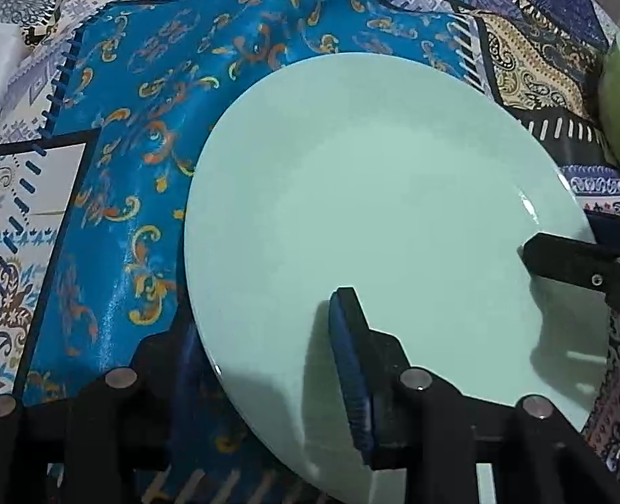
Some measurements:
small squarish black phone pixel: not in this picture
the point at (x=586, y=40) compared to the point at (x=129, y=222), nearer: the point at (x=129, y=222)
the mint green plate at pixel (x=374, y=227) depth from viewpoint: 0.149 m
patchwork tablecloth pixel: (x=152, y=113)
